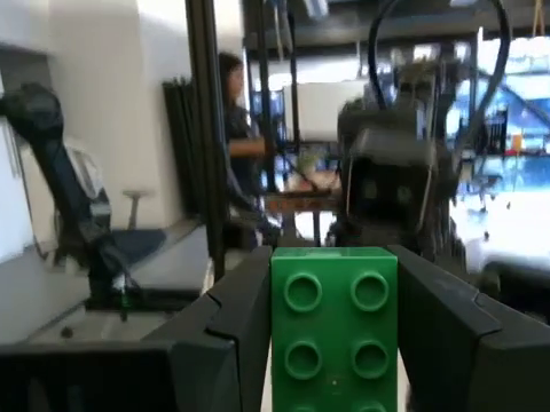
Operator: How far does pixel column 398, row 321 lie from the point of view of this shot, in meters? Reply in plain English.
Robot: In camera coordinates, pixel column 398, row 321 has a depth of 0.095 meters.
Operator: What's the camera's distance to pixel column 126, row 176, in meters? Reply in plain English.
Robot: The depth of pixel column 126, row 176 is 3.885 meters.
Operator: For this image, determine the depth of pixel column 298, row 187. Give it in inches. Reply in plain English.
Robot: The distance between the lens and pixel column 298, row 187 is 76.7 inches.
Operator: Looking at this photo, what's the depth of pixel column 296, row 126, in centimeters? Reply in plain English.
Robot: Pixel column 296, row 126 sits 271.2 centimeters from the camera.
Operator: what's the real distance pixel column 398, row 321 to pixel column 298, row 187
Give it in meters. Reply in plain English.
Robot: The Euclidean distance from pixel column 398, row 321 to pixel column 298, row 187 measures 1.860 meters.
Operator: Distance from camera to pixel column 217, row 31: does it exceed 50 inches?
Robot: nope
